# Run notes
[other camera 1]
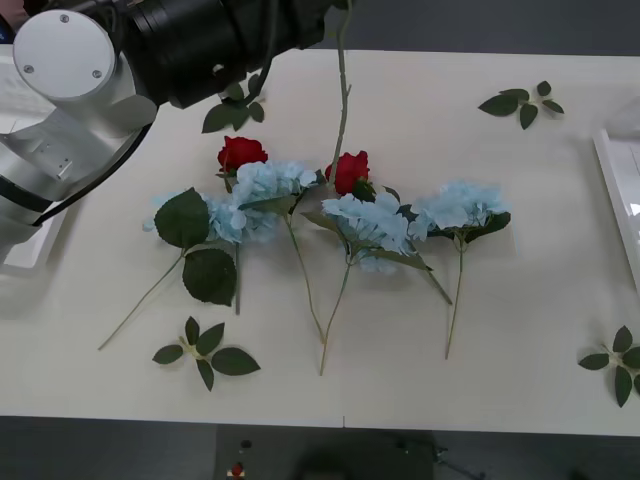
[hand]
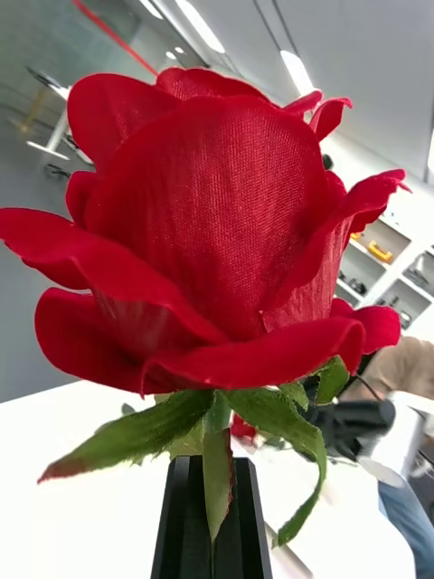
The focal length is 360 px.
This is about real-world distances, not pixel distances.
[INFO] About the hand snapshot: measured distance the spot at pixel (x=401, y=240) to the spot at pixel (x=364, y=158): 1369 millimeters
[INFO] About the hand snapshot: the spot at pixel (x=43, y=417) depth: 548 millimeters
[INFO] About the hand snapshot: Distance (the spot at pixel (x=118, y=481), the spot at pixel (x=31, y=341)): 1554 millimeters
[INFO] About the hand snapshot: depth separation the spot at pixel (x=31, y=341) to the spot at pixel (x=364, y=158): 3519 millimeters
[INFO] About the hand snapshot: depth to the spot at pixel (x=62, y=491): 472 millimeters
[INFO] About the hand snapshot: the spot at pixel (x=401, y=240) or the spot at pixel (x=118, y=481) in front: The spot at pixel (x=118, y=481)
